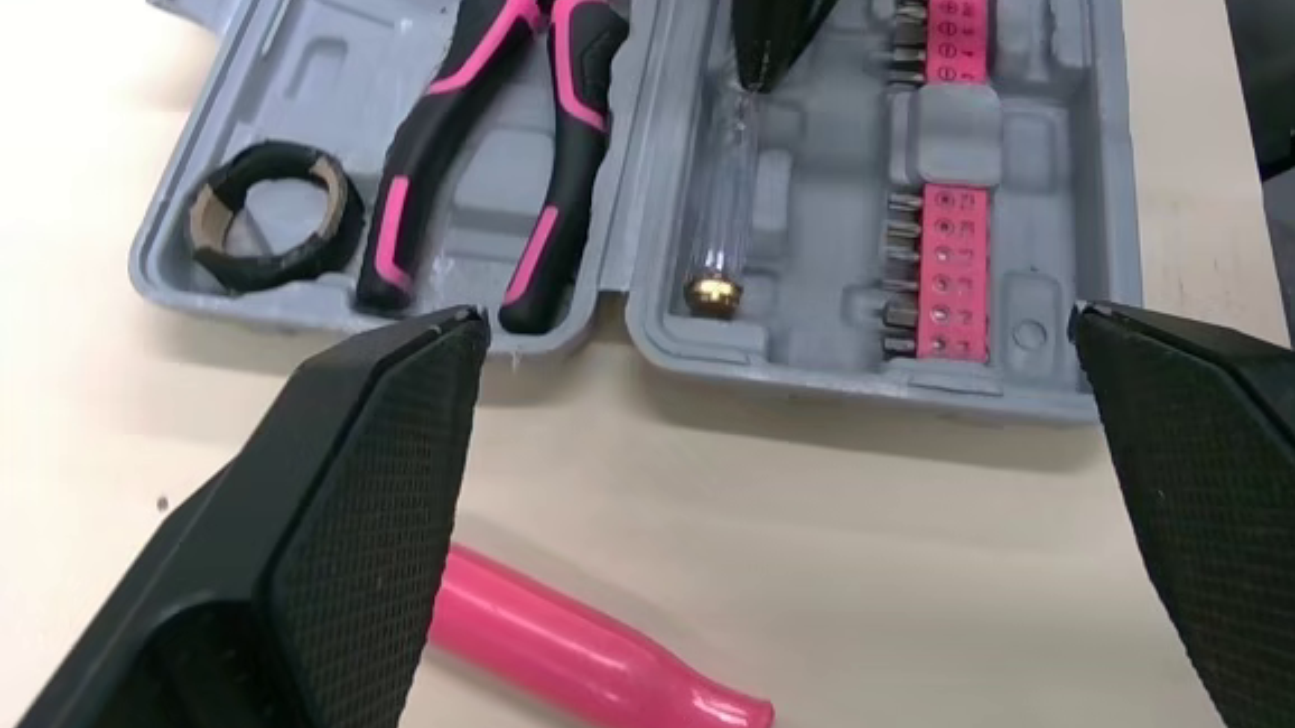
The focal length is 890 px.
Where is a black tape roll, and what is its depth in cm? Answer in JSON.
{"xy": [276, 160], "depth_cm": 23.6}
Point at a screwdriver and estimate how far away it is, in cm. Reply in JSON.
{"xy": [505, 623], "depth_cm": 19.1}
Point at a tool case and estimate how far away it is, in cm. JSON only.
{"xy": [330, 25], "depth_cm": 26.3}
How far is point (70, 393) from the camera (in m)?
0.23
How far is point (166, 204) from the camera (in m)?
0.23
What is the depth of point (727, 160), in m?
0.23
